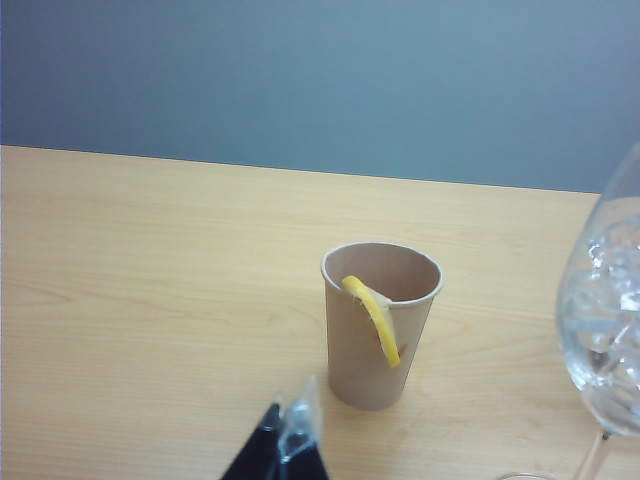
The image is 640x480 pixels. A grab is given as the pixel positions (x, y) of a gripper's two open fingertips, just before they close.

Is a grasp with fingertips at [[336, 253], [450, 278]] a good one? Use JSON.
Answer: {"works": false, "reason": "misses"}

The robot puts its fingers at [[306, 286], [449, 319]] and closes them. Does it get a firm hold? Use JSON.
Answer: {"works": true}

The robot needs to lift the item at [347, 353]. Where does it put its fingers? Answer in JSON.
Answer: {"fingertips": [[311, 272], [441, 325]]}

